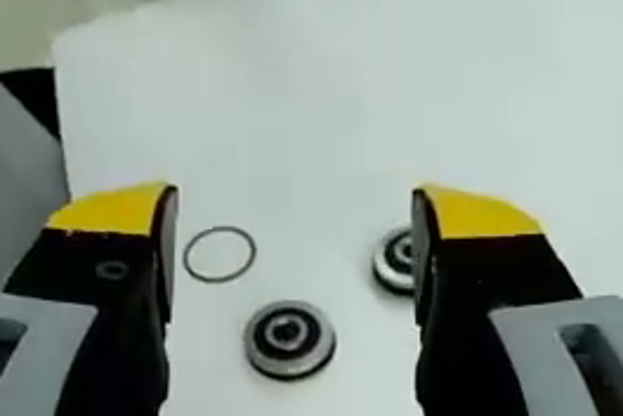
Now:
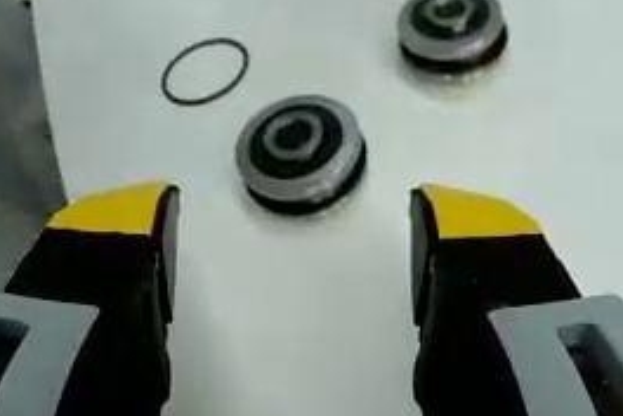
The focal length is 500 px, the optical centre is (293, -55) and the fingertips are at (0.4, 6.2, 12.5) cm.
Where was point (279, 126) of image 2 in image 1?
[277, 324]
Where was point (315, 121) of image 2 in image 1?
[303, 325]
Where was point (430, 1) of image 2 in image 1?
[399, 240]
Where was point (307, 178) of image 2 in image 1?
[295, 363]
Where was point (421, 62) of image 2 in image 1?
[391, 289]
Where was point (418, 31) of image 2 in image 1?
[388, 265]
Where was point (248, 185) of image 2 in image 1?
[250, 356]
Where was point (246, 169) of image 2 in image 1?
[249, 344]
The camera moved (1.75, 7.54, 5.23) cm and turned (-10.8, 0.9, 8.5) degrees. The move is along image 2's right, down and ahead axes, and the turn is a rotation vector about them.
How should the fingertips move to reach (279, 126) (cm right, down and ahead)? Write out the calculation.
Same point in image 1: (277, 324)
Lens distortion: too large to triangulate
Estimated depth ≈ 15.7 cm
Right of the camera ≈ -0.5 cm
Down from the camera ≈ 5.9 cm
Offset = (right, down, depth) − fingertips = (-0.5, 5.9, 15.7) − (0.4, 6.2, 12.5) = (-0.9, -0.3, 3.2) cm
Is that point where the fingertips would close? no
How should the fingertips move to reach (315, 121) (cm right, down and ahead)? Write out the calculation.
Same point in image 1: (303, 325)
Lens distortion: too large to triangulate
Estimated depth ≈ 15.4 cm
Right of the camera ≈ 0.7 cm
Down from the camera ≈ 5.7 cm
Offset = (right, down, depth) − fingertips = (0.7, 5.7, 15.4) − (0.4, 6.2, 12.5) = (0.3, -0.5, 2.9) cm
Is that point where the fingertips would close? no
